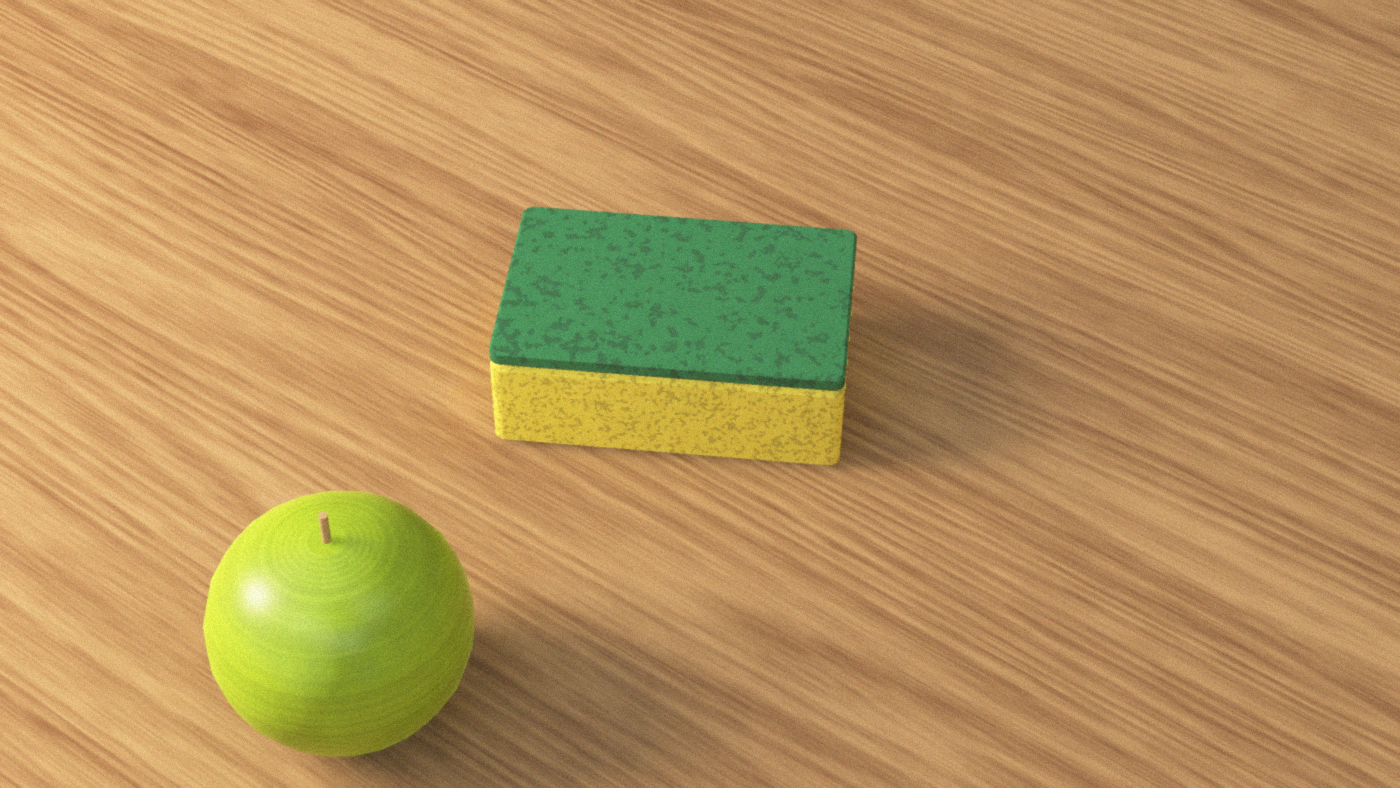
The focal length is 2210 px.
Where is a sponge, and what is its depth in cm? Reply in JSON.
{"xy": [675, 335], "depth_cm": 70.0}
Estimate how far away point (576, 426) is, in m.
0.713
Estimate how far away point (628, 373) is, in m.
0.694
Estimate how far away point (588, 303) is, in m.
0.711
